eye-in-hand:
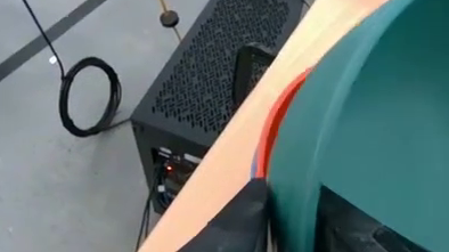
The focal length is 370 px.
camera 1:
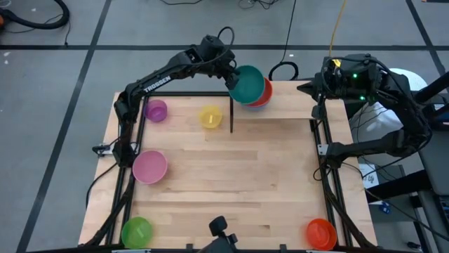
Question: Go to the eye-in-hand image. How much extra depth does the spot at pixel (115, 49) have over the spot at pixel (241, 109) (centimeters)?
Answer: 137.6

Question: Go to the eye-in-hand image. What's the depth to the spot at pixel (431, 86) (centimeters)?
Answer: 13.3

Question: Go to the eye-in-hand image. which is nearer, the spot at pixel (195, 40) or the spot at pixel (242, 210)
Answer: spot at pixel (242, 210)

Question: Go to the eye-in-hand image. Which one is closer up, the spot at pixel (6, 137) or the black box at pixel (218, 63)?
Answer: black box at pixel (218, 63)

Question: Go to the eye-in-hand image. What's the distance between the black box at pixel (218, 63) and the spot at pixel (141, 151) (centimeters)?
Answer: 28.1

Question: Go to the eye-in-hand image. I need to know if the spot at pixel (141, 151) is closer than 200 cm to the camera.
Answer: Yes.

